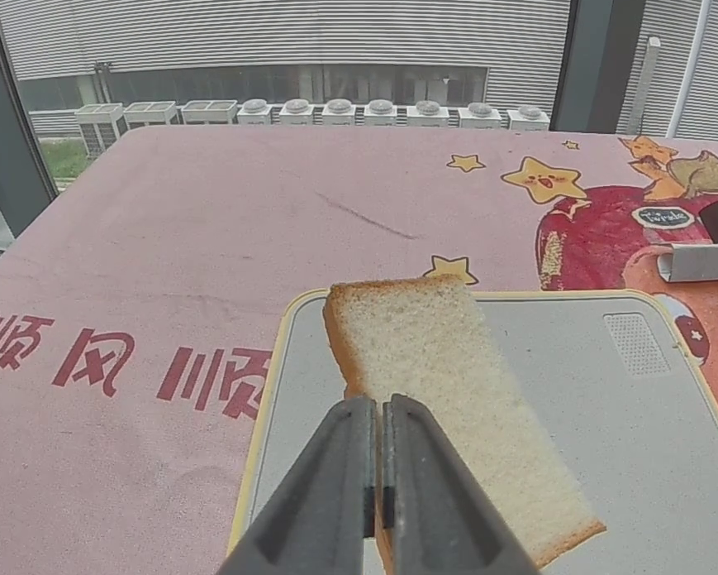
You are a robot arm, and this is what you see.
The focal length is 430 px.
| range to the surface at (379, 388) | 102 mm. |
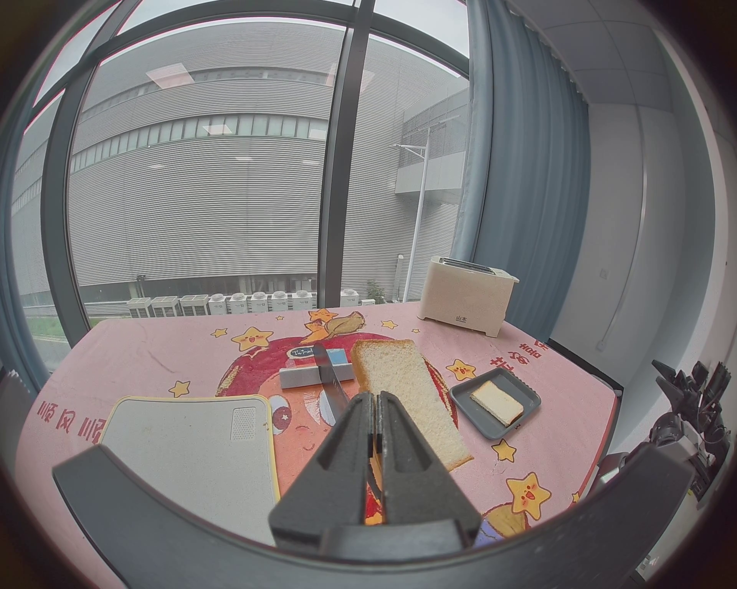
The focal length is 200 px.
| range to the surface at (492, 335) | 487 mm. |
